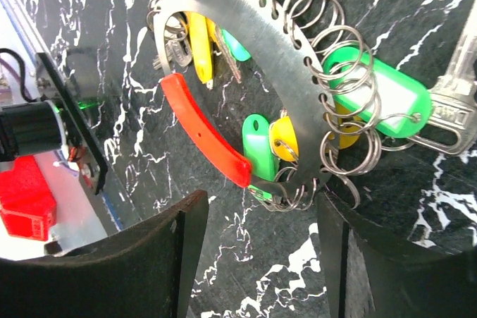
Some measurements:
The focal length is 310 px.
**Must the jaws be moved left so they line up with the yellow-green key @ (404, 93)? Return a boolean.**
false

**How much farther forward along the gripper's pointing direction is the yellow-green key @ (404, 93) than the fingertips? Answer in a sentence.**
Moving straight along its axis, the tool tip reaches the level of the yellow-green key @ (404, 93) after 0.5 cm.

